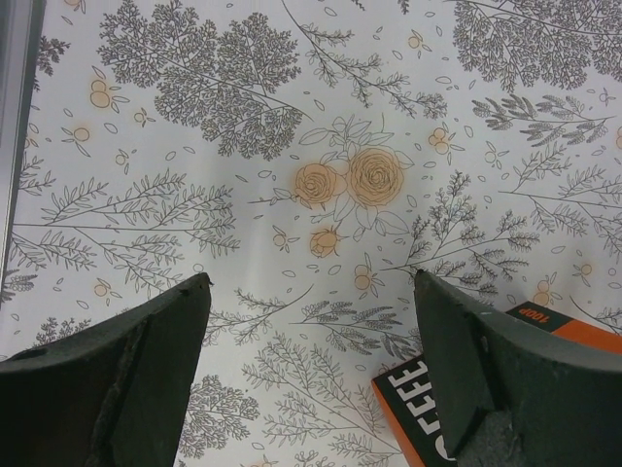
(1) Find the distance between the cloth at 311,277 and the camera.
A. 10.1 inches
B. 4.6 inches
C. 3.1 inches
D. 6.8 inches
Solution: A. 10.1 inches
(2) Is the surface at 566,413 or the surface at 442,96 the nearer one?
A. the surface at 566,413
B. the surface at 442,96
Solution: A. the surface at 566,413
(3) What distance separates the surface at 6,289 from the camera?
A. 9.1 inches
B. 5.9 inches
C. 14.2 inches
Solution: A. 9.1 inches
(4) Looking at this photo, what's the depth of the surface at 517,109?
A. 21.9 inches
B. 10.5 inches
Solution: B. 10.5 inches
(5) Guess how far the surface at 54,392 is from the lens.
A. 2.4 inches
B. 4.5 inches
Solution: A. 2.4 inches
(6) How far off is the surface at 462,221 from the cloth at 311,277?
A. 8.4 inches
B. 4.5 inches
Solution: B. 4.5 inches
(7) What's the depth of the surface at 462,221 in this frame?
A. 10.6 inches
B. 5.0 inches
C. 22.4 inches
Solution: A. 10.6 inches
(8) Please tell me the depth of the surface at 289,233 as seen from the camera.
A. 9.9 inches
B. 21.8 inches
Solution: A. 9.9 inches
